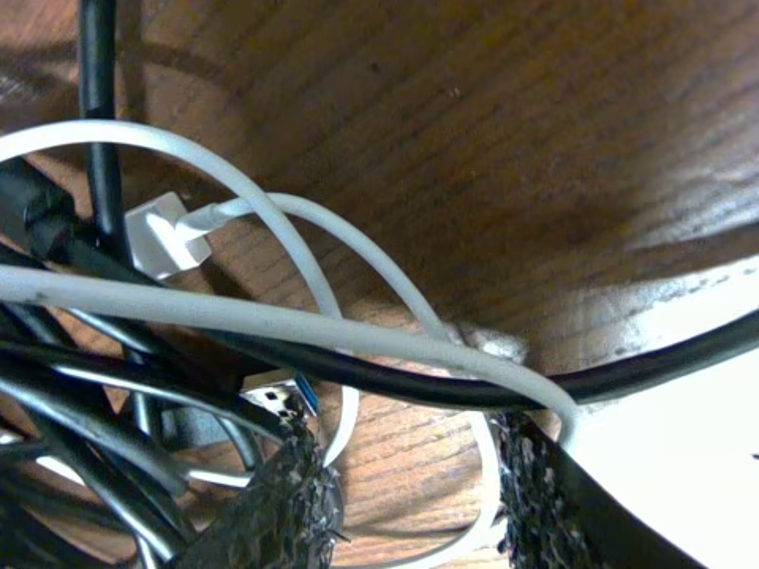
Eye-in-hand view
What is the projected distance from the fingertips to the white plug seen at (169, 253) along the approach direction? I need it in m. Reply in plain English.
Along the tool axis, the white plug seen at (169, 253) sits beyond the tool tip by 0.018m.

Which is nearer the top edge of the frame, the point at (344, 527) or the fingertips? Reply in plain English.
The fingertips are closer to the top edge than the point at (344, 527).

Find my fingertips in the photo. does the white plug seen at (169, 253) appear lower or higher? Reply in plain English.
In the photo, the white plug seen at (169, 253) appears higher than the fingertips.

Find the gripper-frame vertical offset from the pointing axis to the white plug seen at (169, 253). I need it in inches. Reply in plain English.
The gripper's vertical error to the white plug seen at (169, 253), expressed in its own frame, is 1.4in up.

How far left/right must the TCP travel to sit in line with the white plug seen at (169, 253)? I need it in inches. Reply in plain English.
The off-center distance of the white plug seen at (169, 253) from the gripper centerline is 1.7in left.

